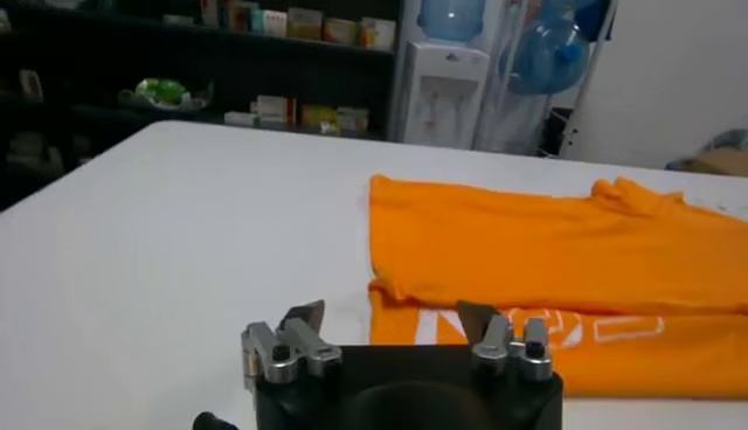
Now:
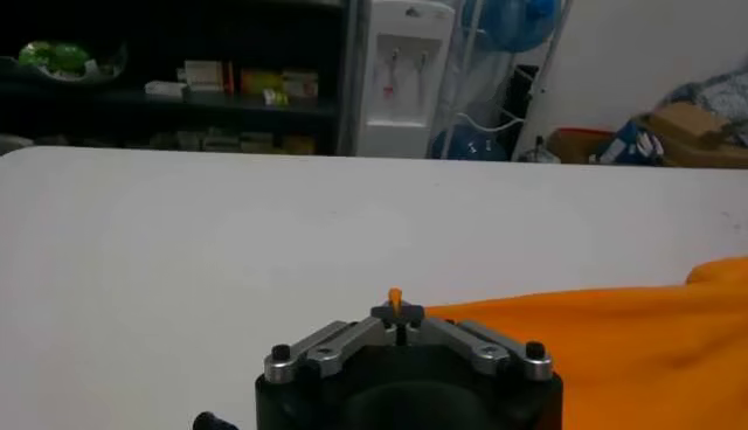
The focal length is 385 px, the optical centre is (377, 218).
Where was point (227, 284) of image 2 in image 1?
[292, 192]
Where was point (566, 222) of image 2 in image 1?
[547, 190]
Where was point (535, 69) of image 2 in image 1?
[569, 111]
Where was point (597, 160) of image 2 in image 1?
hidden
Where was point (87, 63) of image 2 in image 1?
[183, 95]
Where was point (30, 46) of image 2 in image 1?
[145, 81]
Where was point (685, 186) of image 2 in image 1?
[666, 181]
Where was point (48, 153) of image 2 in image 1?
[178, 125]
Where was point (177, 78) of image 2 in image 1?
[250, 110]
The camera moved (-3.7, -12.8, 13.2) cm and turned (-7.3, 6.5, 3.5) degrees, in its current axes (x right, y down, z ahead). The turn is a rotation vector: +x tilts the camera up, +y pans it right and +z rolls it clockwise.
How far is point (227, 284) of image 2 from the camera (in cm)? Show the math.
In image 1: (292, 192)
Lens distortion: small
Corrected for the turn = (292, 192) rotated by (7.3, -6.5, -3.5) degrees = (240, 147)
Parallax in y = 147 − 284 = -137 px
Pixels from centre = 147 − 218 = -71 px
Depth = (focal length × move down − pixels from centre × move ahead) ÷ parallax = (385 × (-12.8) − (-71) × 13.2) ÷ (-137) = (-4928 − (-937.2)) ÷ (-137) = -3990.8 ÷ (-137) = 29.1 cm
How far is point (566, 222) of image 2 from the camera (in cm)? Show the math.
In image 1: (547, 190)
Lens distortion: small
Corrected for the turn = (547, 190) rotated by (7.3, -6.5, -3.5) degrees = (496, 133)
Parallax in y = 133 − 222 = -89 px
Pixels from centre = 133 − 218 = -85 px
Depth = (focal length × move down − pixels from centre × move ahead) ÷ parallax = (385 × (-12.8) − (-85) × 13.2) ÷ (-89) = (-4928 − (-1122)) ÷ (-89) = -3806 ÷ (-89) = 42.8 cm
